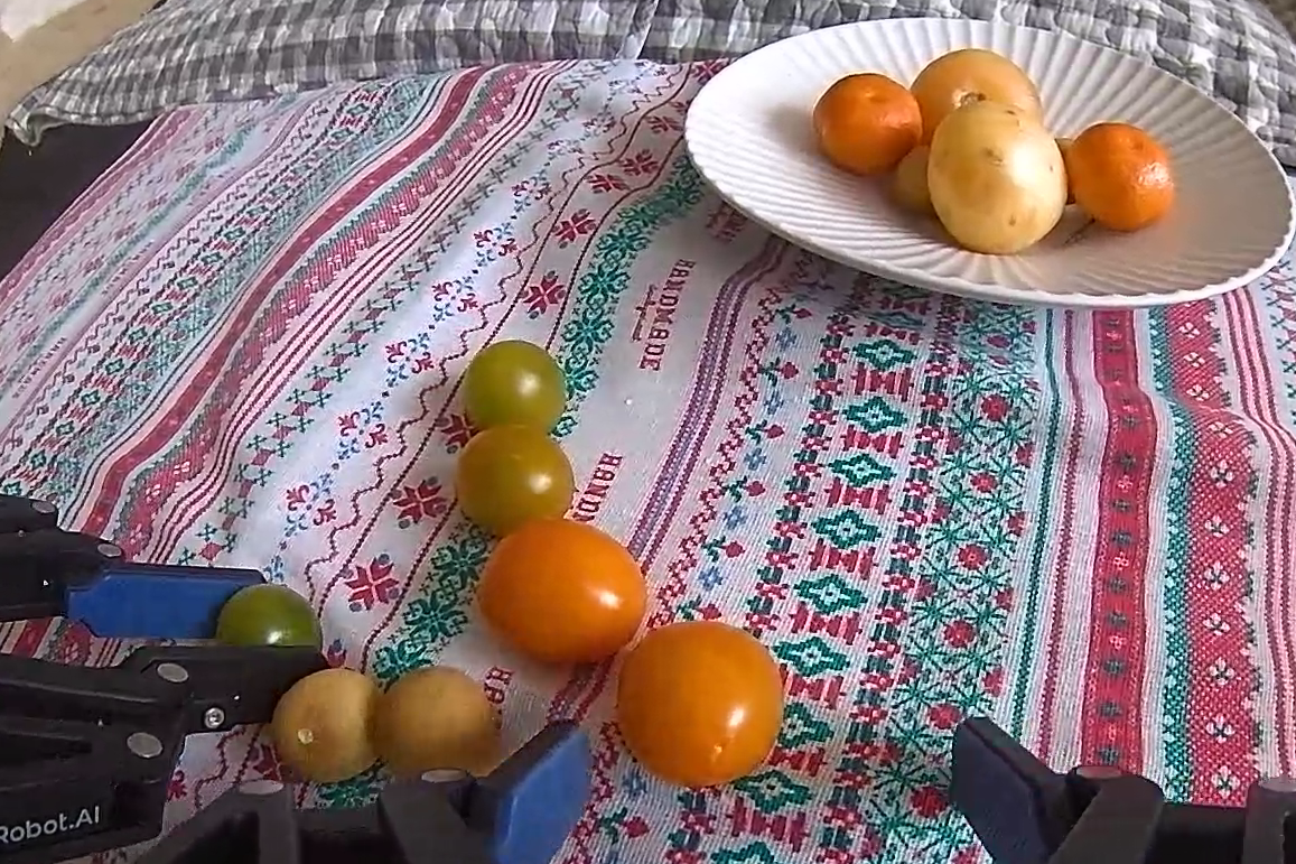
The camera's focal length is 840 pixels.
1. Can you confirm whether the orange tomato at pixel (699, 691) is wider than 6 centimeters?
No
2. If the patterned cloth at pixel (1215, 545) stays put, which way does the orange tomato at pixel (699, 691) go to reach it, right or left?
right
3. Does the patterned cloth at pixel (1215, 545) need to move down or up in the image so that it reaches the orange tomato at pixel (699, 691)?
down
